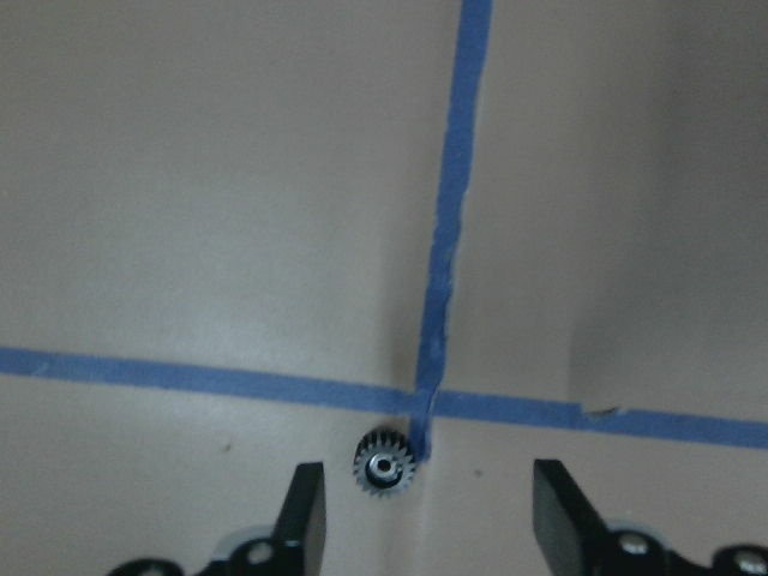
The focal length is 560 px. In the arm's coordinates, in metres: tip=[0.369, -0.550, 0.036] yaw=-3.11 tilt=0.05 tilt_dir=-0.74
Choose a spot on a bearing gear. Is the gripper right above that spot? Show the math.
Bearing gear: at (385, 461)
Going straight down, the gripper lands at: (423, 439)
Error right in the image ≈ -0.014 m
Error up in the image ≈ -0.006 m
Image right, in the arm's axes = (cos(yaw), sin(yaw)) = (cos(-3.11), sin(-3.11)) = (-1.000, -0.032)
Image up, in the arm's axes = (-sin(yaw), cos(yaw)) = (0.032, -1.000)
Move = error right · image right + error up · image up = -0.014 · (-1.000, -0.032) + (-0.006) · (0.032, -1.000) = (0.014, 0.006) m
New position = tip + move = (0.369, -0.550) + (0.014, 0.006) = (0.383, -0.544) m
Length of the move = √(0.014² + 0.006²) = 0.015 m
Lined up (within 0.02 m)? 0.015 < 0.02, so yes
